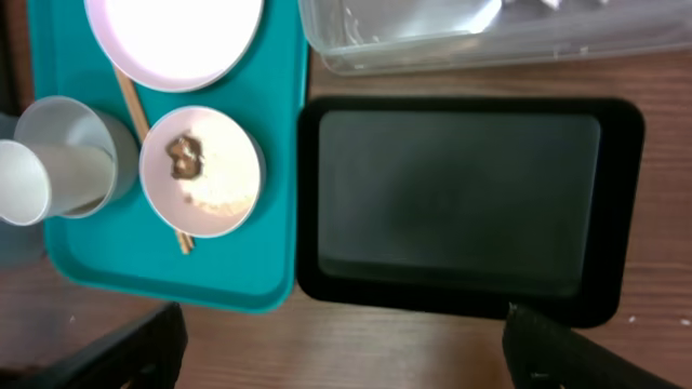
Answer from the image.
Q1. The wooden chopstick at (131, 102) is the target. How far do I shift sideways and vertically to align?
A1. Left: 22 cm / up: 1 cm.

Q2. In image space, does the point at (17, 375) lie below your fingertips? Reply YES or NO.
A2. YES.

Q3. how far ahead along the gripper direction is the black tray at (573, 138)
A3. 22 cm.

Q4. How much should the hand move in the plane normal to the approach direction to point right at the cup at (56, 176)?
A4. Left: 25 cm / down: 4 cm.

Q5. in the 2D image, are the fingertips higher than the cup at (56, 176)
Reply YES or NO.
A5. NO.

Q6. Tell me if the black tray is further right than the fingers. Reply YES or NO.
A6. YES.

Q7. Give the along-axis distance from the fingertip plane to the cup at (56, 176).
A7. 21 cm.

